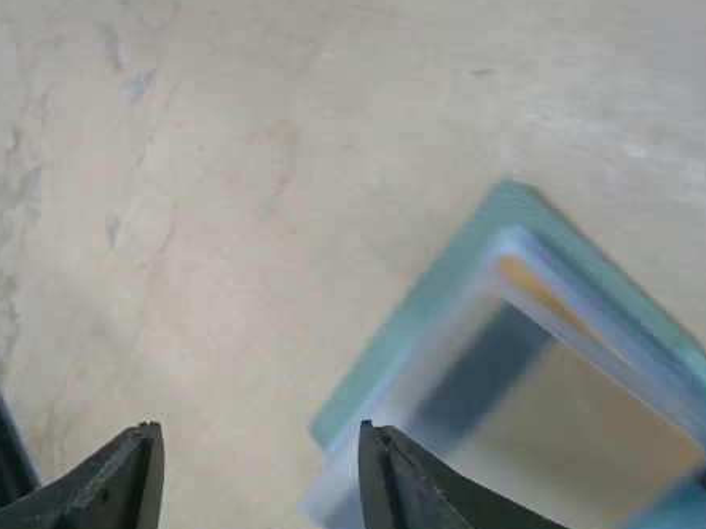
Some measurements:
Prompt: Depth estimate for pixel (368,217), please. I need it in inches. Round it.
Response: The camera is 9 in from pixel (368,217).

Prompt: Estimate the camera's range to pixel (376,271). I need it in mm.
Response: I'd say 217 mm.

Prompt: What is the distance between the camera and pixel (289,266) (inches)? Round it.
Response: Around 10 in.

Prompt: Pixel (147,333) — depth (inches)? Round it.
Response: Roughly 12 in.

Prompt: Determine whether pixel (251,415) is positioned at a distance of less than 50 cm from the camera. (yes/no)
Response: Yes.

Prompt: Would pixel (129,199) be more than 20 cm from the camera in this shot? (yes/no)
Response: Yes.

